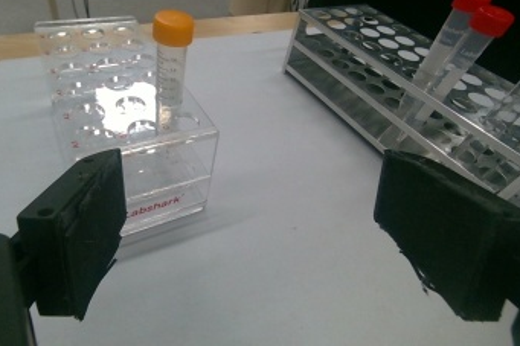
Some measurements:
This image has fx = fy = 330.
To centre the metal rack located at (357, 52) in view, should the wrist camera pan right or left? Right
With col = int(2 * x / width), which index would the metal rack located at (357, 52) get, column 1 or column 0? Column 1
